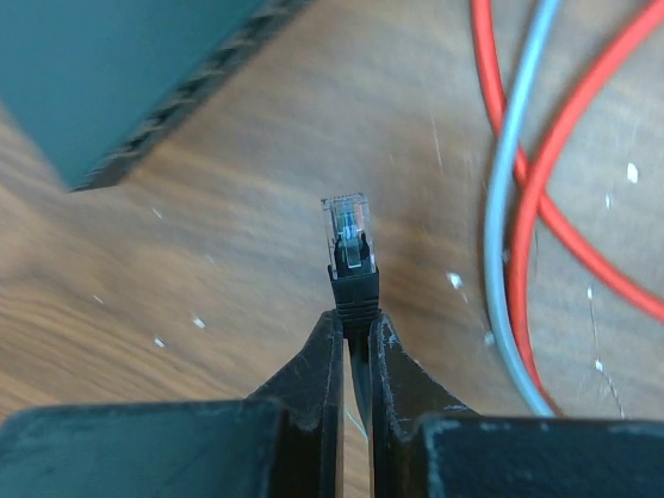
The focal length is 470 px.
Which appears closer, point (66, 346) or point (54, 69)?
point (54, 69)

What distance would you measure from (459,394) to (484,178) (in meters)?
0.084

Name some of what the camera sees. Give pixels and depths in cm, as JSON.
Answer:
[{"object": "plug", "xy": [348, 236], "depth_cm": 12.2}]

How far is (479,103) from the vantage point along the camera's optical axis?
15.3cm

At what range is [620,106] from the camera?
0.143 meters

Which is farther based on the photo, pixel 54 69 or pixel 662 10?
pixel 54 69

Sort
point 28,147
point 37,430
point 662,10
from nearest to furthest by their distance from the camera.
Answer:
point 37,430
point 662,10
point 28,147

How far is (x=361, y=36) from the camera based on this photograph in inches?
6.20

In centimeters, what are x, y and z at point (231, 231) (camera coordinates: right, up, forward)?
(-3.9, 0.7, 18.5)

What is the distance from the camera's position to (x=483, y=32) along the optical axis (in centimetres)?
14.3

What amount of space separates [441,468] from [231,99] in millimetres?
164

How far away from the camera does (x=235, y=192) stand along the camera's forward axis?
0.593 feet

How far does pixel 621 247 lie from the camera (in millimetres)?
152

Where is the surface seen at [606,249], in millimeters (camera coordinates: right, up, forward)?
(94, 0, 154)

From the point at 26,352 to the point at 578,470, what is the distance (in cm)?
25.2

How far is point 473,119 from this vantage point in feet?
0.508

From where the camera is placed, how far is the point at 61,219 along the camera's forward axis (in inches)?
7.95

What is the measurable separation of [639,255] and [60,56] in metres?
0.204
